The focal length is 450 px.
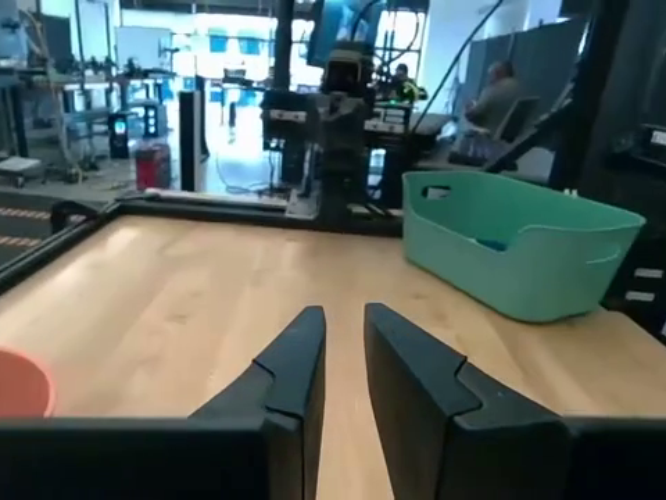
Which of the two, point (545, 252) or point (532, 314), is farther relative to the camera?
point (532, 314)

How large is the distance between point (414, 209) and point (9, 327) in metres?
0.547

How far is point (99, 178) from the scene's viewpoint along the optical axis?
4157 mm

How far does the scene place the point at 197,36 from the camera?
3.944 metres

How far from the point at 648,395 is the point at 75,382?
496 millimetres

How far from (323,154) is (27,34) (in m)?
4.348

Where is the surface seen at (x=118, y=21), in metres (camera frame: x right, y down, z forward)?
(-1.990, -2.117, 4.023)

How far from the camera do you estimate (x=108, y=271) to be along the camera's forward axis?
0.535 metres

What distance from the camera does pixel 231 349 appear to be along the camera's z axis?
414 millimetres

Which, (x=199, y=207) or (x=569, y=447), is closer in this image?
(x=569, y=447)

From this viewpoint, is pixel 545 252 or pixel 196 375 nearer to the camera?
pixel 196 375

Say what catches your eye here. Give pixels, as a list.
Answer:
- seated person (497, 96)

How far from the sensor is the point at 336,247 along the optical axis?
2.270 feet

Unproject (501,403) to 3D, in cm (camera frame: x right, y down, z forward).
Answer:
(2.3, 2.1, 6.2)

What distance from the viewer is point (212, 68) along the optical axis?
404.4 centimetres

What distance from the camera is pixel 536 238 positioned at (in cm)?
47.9

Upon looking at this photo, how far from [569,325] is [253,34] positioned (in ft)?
13.346

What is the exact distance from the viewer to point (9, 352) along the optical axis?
18.6 cm
